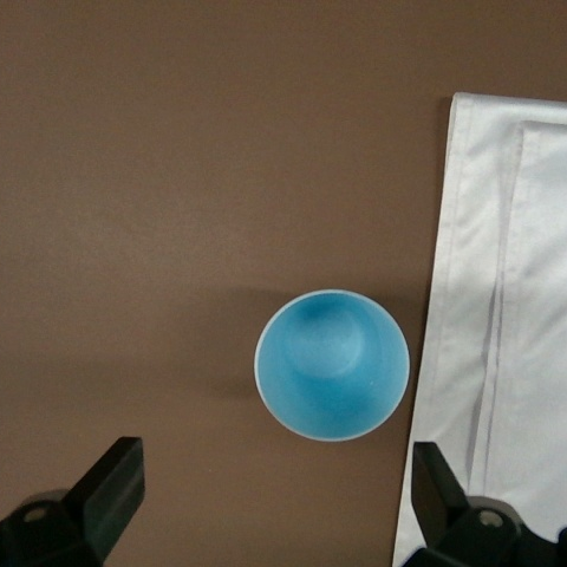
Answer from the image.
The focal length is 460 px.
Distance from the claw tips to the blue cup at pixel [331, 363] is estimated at 14.8 cm.
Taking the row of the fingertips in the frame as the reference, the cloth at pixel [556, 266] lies above it.
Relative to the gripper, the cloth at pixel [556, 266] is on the right.
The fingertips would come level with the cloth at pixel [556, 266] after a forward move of 15.0 cm.
